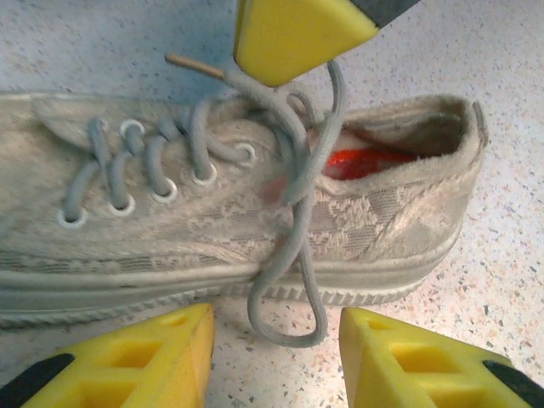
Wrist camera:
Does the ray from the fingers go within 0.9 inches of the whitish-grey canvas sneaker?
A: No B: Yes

A

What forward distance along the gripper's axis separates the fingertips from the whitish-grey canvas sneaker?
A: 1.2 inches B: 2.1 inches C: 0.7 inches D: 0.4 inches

A

